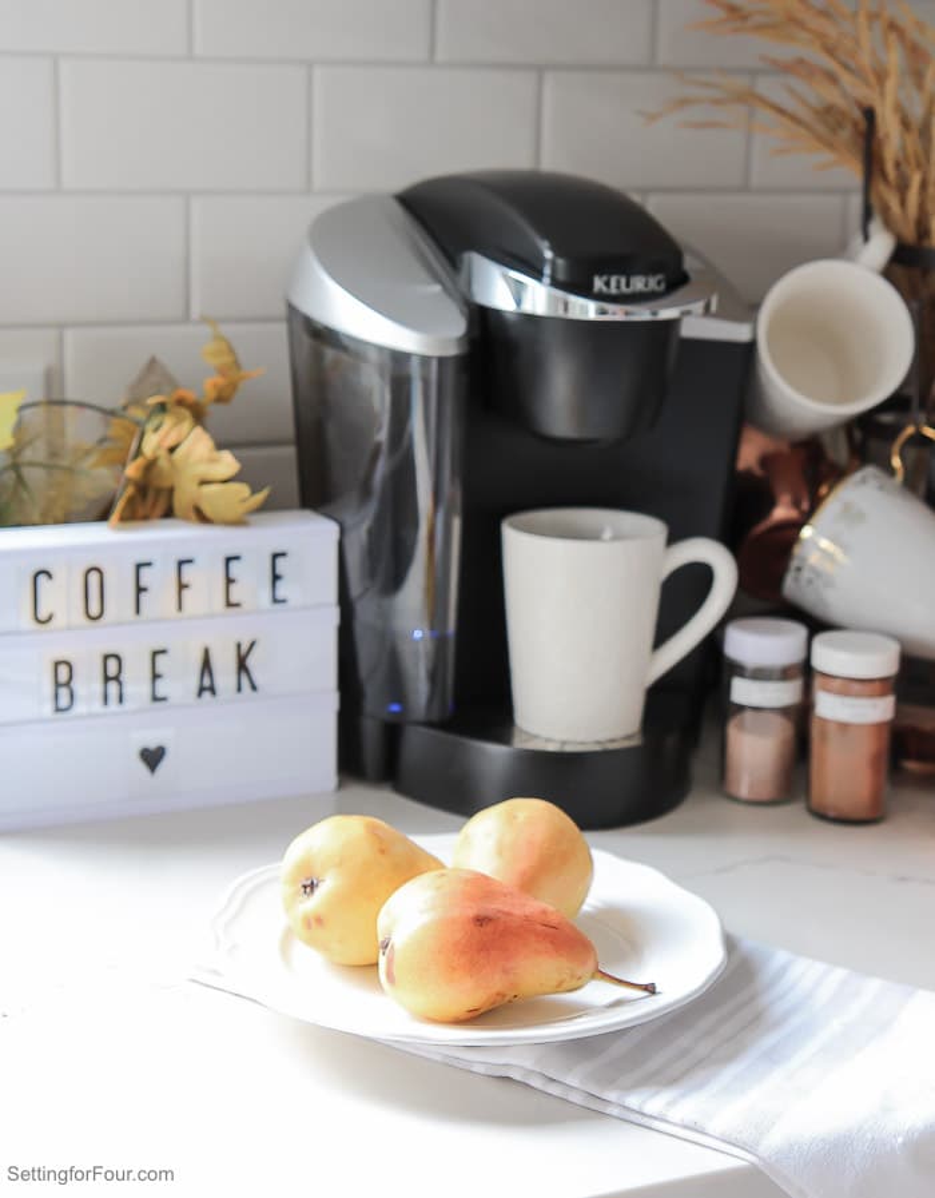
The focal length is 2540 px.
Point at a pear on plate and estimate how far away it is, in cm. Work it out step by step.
Pixel: (478, 947)
Edge pixels: (380, 939), (655, 987)
Size in pixels = √((655 - 380)² + (987 - 939)²) = 279 px
True size ≈ 11.5 cm
Distance from the camera = focal length · true size / size in pixels = 2540 · 11.5 / 279 = 104.7 cm
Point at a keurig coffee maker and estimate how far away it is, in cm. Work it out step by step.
Pixel: (486, 433)
Edge pixels: (497, 802), (508, 171)
Size in pixels = √((508 - 497)² + (802 - 171)²) = 631 px
True size ≈ 32.7 cm
Distance from the camera = focal length · true size / size in pixels = 2540 · 32.7 / 631 = 131.6 cm
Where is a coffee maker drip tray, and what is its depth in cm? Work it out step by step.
Pixel: (550, 767)
Edge pixels: (396, 764), (689, 767)
Size in pixels = √((689 - 396)² + (767 - 764)²) = 293 px
True size ≈ 15.2 cm
Distance from the camera = focal length · true size / size in pixels = 2540 · 15.2 / 293 = 131.8 cm
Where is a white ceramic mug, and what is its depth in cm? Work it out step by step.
Pixel: (595, 617)
Edge pixels: (549, 737), (635, 513)
Size in pixels = √((635 - 549)² + (737 - 513)²) = 240 px
True size ≈ 12.4 cm
Distance from the camera = focal length · true size / size in pixels = 2540 · 12.4 / 240 = 131.2 cm
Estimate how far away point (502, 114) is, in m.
1.500
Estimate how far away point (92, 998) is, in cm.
110.6
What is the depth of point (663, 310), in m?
1.278
